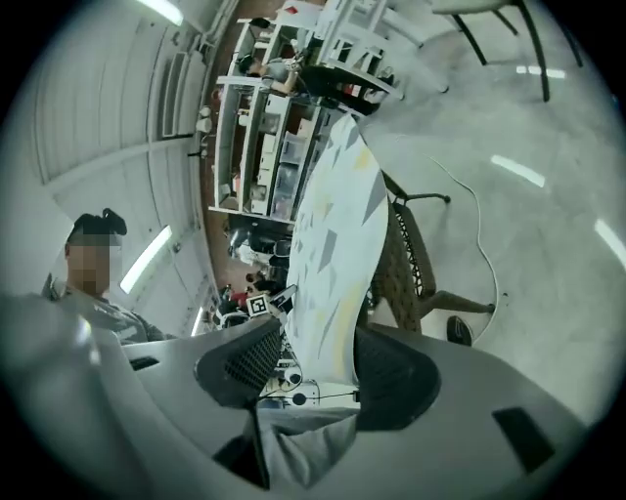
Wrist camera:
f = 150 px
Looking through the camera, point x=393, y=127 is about 1.0 metres away.
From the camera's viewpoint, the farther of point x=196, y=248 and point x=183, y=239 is point x=196, y=248.
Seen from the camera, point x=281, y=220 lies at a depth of 2.5 metres.
